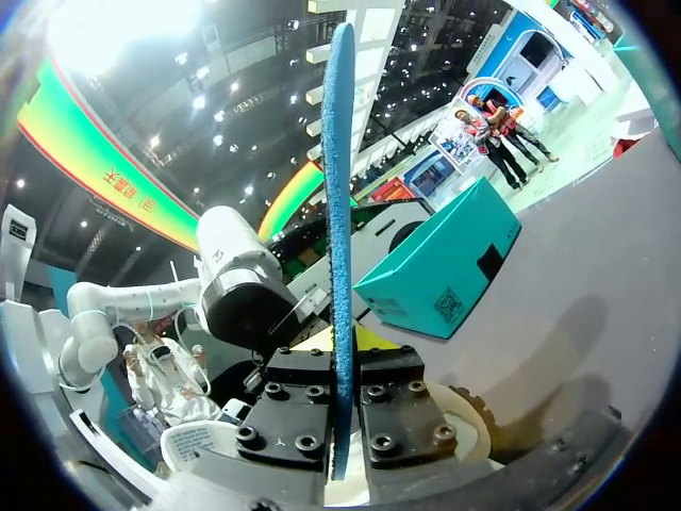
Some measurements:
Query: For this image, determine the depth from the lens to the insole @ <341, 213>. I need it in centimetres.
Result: 7.4 centimetres.
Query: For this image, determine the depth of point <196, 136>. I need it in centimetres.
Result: 431.3 centimetres.
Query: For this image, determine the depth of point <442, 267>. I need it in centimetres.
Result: 32.0 centimetres.
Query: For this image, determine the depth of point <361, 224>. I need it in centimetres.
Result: 279.9 centimetres.
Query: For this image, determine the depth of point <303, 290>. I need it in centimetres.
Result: 248.6 centimetres.
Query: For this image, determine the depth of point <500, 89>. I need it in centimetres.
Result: 377.5 centimetres.
